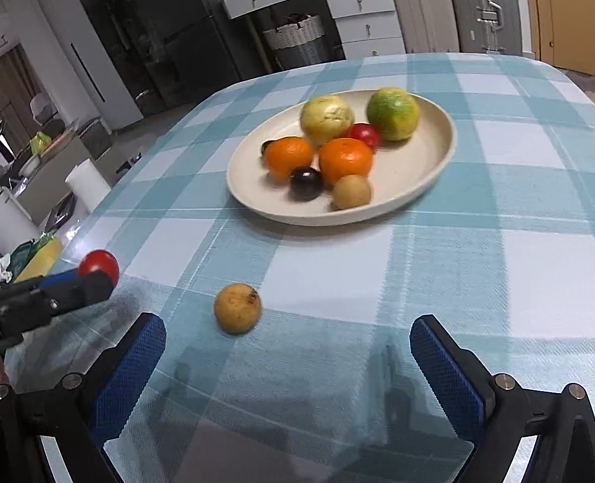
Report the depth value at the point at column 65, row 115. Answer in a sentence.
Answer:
From where the picture was taken, the point at column 65, row 115 is about 2.298 metres away.
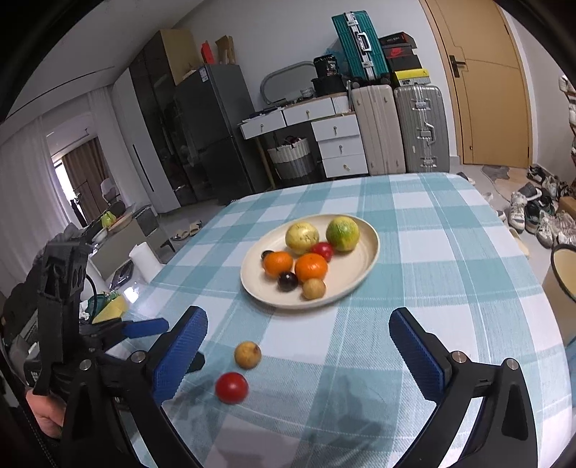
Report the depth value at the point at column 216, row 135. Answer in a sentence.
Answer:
From where the picture was taken, the point at column 216, row 135 is about 1.797 metres away.
